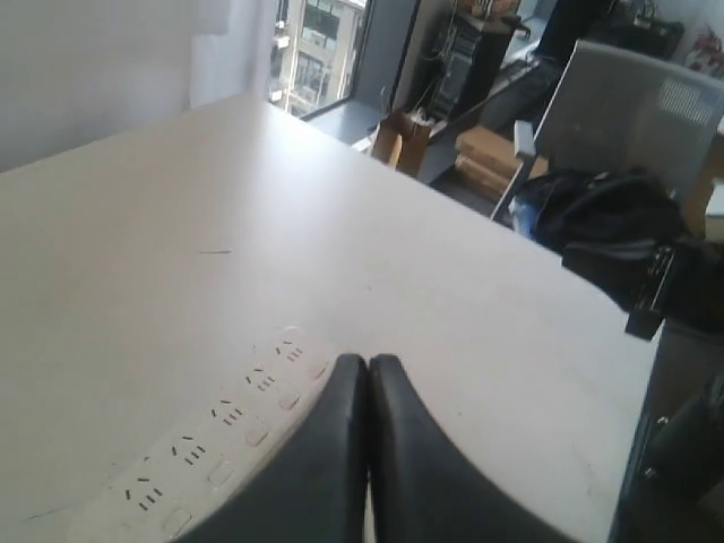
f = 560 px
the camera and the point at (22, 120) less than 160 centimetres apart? Yes.
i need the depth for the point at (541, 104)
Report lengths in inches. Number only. 139.1
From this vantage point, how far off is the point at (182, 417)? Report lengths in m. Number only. 0.473
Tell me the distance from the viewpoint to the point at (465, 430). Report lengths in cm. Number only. 52.2
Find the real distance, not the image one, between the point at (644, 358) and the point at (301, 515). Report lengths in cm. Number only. 69.3
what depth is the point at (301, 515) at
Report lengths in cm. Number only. 6.4
